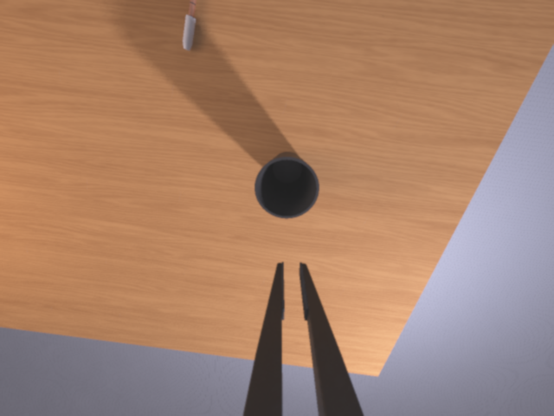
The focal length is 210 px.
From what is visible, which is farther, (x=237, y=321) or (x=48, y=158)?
(x=237, y=321)

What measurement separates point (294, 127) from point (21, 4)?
1.210 ft

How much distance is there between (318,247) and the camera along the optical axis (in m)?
0.383

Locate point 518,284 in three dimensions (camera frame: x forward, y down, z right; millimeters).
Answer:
(1493, 533, 1678)

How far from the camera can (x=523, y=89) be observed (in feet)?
0.895

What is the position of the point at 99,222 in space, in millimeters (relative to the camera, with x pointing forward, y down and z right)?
(386, 26, -320)

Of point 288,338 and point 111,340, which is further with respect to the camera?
point 111,340

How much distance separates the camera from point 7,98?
30.9 centimetres

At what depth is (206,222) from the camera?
0.374m

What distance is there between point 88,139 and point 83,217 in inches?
5.77

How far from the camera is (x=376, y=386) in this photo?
6.727 ft

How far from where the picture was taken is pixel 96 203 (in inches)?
14.58

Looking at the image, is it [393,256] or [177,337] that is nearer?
[393,256]

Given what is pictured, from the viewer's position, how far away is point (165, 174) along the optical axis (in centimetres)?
34.3

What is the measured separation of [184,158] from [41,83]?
21.2 centimetres

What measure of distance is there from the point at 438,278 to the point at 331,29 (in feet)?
5.874

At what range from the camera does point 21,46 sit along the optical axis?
0.926 feet
